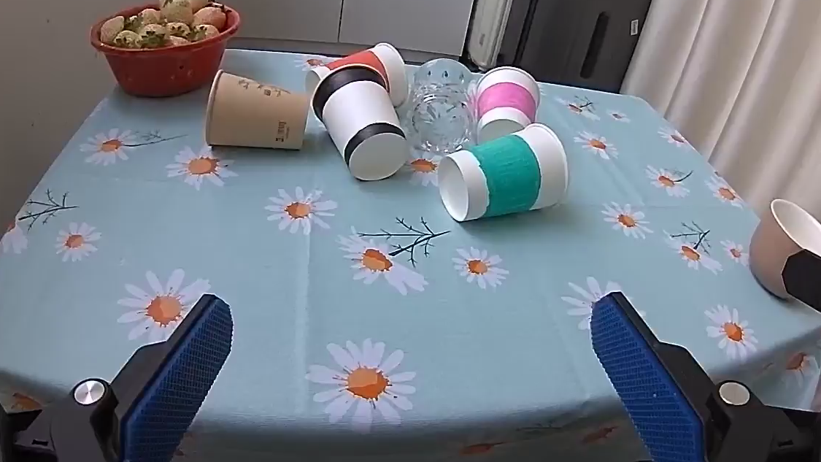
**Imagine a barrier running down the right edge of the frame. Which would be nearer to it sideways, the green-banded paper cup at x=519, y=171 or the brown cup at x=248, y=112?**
the green-banded paper cup

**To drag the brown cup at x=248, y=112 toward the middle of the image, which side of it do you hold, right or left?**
right

